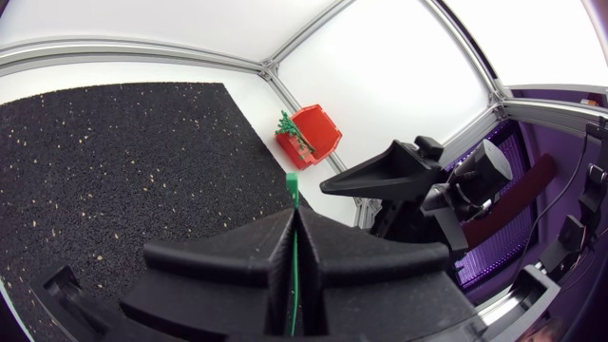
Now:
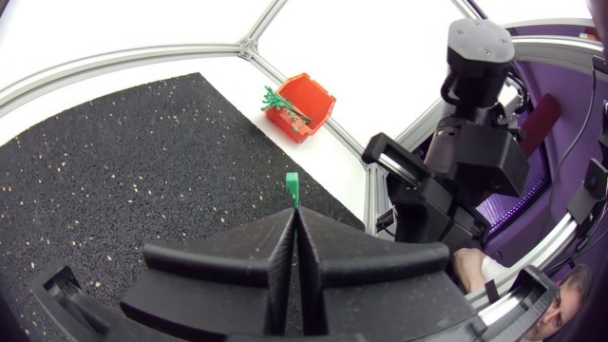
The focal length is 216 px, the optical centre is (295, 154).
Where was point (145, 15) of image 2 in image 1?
[186, 17]
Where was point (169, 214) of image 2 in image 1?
[179, 209]
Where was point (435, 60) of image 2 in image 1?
[441, 113]
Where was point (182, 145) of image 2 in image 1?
[199, 150]
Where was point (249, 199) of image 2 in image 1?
[251, 211]
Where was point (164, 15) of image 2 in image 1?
[203, 21]
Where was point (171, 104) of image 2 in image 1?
[194, 109]
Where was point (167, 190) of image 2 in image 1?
[180, 187]
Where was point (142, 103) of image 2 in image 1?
[168, 100]
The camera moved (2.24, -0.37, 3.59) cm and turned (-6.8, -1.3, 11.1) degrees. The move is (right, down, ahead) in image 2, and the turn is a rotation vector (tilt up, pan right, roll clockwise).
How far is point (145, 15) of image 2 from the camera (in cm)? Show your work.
Match in image 1: (186, 17)
Lens distortion: too large to triangulate
Depth ≈ 31.4 cm
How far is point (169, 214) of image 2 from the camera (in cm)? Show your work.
Match in image 1: (179, 209)
Lens distortion: too large to triangulate
Depth ≈ 23.6 cm
